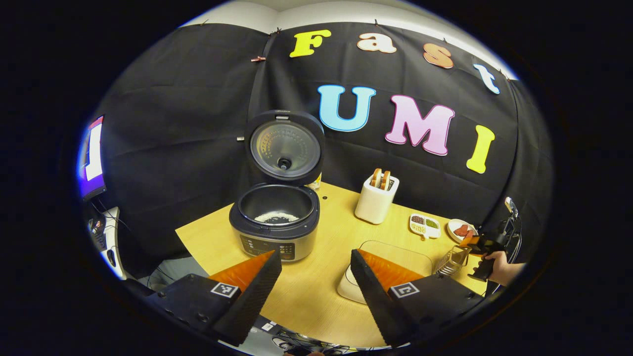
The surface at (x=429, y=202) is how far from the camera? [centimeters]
The surface at (x=429, y=202) sits about 70.9cm away.

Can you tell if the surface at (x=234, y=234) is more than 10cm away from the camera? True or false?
True.

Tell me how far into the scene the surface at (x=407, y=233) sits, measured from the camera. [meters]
About 0.530m.

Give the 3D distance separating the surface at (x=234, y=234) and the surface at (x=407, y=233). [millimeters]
It comes to 608mm.

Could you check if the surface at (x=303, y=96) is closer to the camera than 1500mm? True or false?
True.

